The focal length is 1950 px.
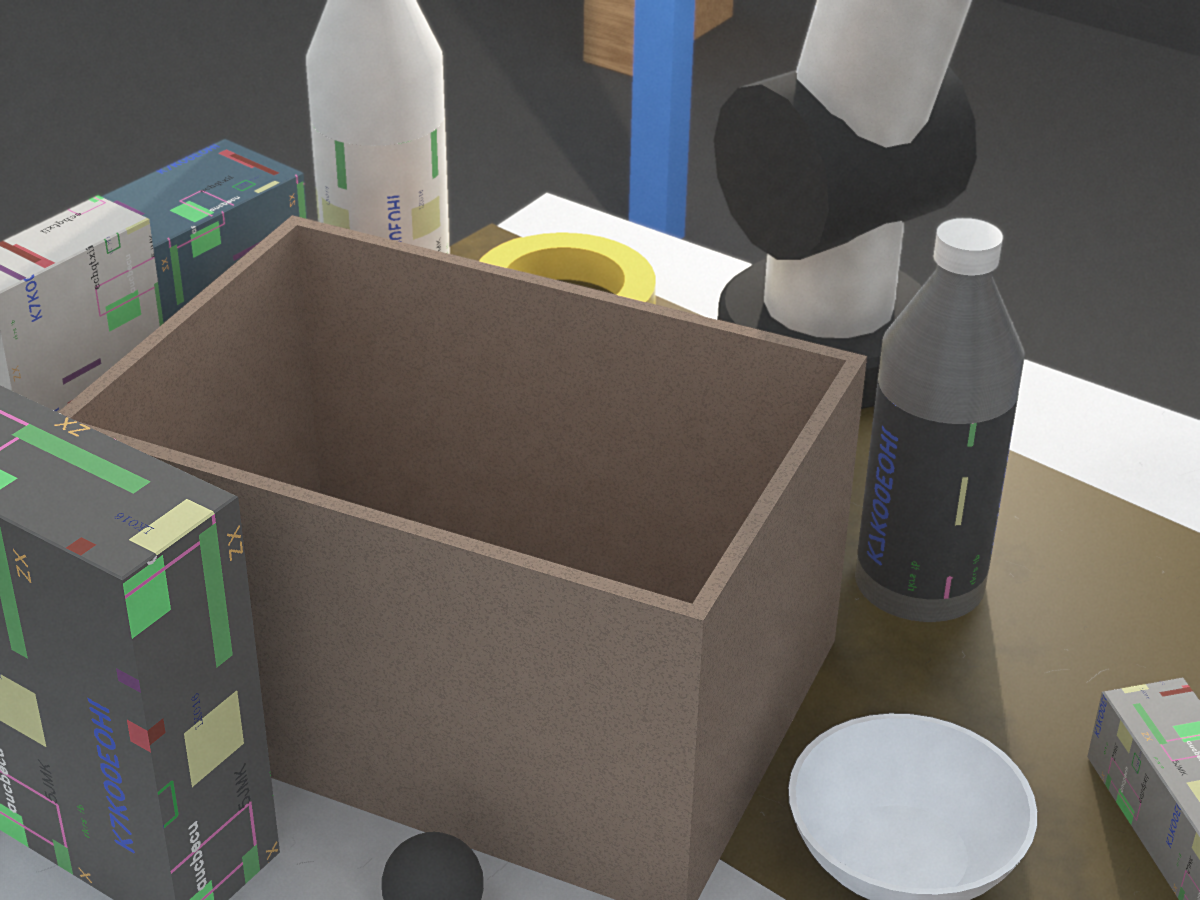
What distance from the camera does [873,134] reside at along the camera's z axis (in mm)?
1057

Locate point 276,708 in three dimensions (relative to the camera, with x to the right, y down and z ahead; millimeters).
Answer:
(-144, 115, 867)

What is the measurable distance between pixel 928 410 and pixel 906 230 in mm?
1926

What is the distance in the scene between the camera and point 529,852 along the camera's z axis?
848mm

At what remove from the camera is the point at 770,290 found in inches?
45.54

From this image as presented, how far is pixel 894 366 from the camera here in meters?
0.923

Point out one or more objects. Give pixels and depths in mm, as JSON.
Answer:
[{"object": "bowl", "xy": [911, 808], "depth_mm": 882}]

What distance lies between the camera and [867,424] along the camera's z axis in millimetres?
1133

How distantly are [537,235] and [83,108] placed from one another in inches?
79.42

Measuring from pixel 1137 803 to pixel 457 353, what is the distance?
385mm

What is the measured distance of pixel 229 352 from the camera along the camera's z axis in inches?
36.99

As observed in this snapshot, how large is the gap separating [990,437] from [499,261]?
0.405 metres

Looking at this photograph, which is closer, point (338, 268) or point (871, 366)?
point (338, 268)

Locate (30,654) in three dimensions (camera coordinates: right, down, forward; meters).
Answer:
(-0.225, 0.081, 0.771)

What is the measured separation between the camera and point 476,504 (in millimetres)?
1022

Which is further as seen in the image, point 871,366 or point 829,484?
point 871,366

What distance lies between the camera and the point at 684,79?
261.1 cm

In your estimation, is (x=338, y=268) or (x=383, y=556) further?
(x=338, y=268)
